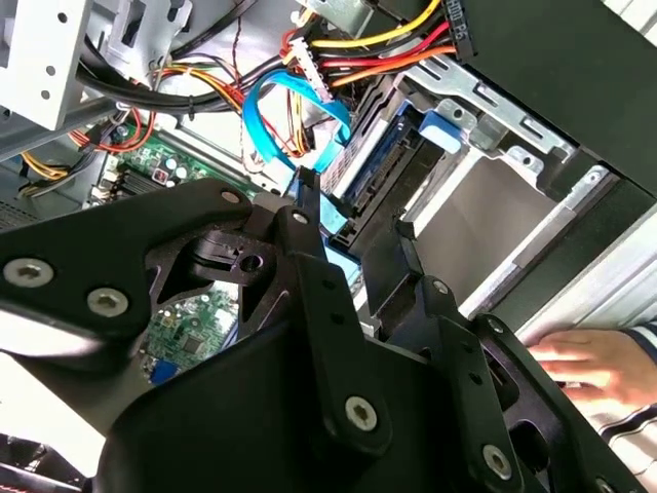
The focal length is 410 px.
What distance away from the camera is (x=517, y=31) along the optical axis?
13.1 cm

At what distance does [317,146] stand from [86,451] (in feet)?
0.903

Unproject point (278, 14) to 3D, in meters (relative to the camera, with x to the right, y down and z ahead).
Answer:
(-0.033, -0.157, 0.276)

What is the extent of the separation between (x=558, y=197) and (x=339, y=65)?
0.335ft

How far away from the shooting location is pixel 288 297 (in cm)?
8.9

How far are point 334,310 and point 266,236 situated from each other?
0.035 meters

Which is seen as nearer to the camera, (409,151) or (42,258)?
(42,258)

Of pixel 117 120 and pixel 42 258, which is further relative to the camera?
pixel 117 120

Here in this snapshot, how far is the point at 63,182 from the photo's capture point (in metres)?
0.326

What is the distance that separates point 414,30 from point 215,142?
0.229m

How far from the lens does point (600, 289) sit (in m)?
0.381

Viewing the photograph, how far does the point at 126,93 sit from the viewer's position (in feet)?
0.743

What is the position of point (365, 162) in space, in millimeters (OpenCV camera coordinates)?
(17, -36, 181)

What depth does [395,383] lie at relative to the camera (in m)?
0.081

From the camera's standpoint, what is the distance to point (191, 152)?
0.324 meters

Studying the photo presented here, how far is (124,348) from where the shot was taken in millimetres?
63

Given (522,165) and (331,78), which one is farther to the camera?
(522,165)
